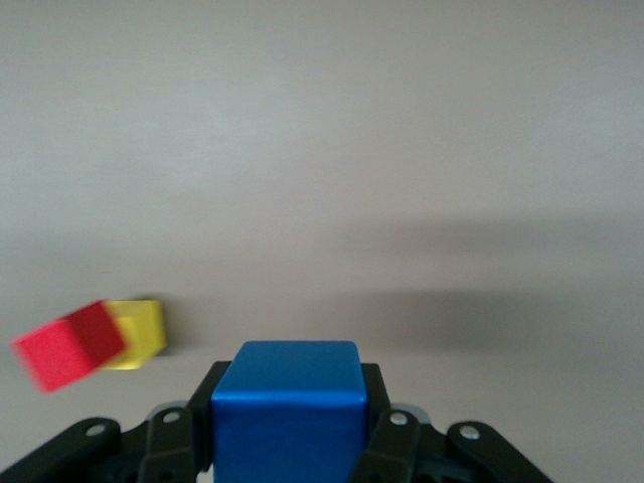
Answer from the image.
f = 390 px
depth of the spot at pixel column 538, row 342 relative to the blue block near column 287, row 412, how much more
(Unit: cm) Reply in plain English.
Looks like 22.9 cm.

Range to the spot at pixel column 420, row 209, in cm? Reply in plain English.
Maybe 33.8 cm.

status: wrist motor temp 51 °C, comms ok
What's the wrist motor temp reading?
The wrist motor temp is 51 °C.

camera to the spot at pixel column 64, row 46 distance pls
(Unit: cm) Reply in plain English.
Maybe 34.4 cm.

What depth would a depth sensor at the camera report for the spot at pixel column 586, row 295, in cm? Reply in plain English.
Approximately 33.6 cm.

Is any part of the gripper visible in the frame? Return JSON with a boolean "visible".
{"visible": true}

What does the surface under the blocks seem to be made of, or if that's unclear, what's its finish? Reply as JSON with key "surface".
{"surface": "material unclear; smooth, plain grey finish"}

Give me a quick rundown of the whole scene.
A black gripper at the bottom of the view has a blue block between its fingers. Off to the left, a red block and a yellow block sit close together on a plain grey surface. The rest of the surface is empty apart from some soft shadows.

